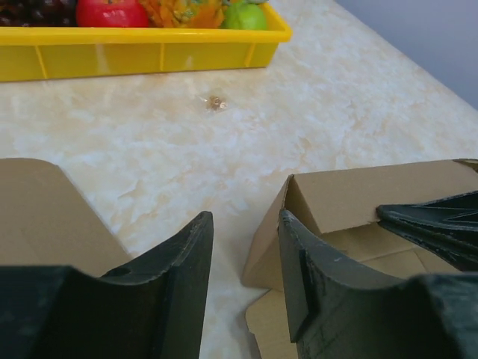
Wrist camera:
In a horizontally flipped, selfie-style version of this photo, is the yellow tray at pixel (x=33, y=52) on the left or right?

Right.

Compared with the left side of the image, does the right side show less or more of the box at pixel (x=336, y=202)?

More.

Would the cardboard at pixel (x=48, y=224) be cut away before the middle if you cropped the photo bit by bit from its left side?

Yes.

